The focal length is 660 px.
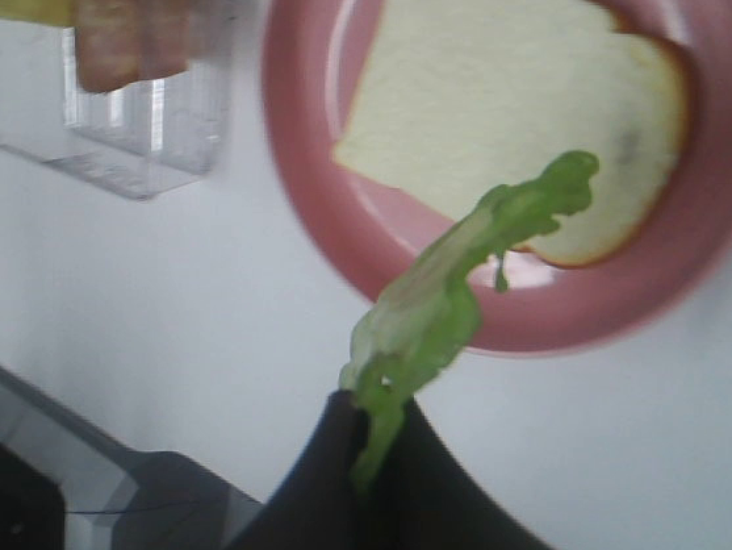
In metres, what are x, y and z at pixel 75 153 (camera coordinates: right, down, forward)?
(-0.188, -0.079, 0.425)

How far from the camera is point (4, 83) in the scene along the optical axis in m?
0.42

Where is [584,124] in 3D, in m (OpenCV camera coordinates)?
(0.081, -0.056, 0.247)

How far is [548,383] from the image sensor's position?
30.5cm

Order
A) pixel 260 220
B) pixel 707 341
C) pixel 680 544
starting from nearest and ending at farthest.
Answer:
pixel 707 341, pixel 680 544, pixel 260 220

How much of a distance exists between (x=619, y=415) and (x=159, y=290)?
28.1 centimetres

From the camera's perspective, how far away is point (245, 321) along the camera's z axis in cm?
39.1

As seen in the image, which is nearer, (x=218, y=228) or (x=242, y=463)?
(x=218, y=228)

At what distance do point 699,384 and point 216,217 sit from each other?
261 millimetres

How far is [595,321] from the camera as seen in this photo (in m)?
0.27

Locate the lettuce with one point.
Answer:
(450, 296)

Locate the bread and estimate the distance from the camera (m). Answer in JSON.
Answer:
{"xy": [515, 105], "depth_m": 0.256}

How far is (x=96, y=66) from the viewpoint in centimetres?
28.2

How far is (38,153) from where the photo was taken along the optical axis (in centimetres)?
39.3

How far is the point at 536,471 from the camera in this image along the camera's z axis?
0.32 metres

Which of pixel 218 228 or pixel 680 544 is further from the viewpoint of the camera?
pixel 218 228

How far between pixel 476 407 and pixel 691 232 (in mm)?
132

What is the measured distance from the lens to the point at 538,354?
270 mm

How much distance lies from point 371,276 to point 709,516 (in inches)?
6.94
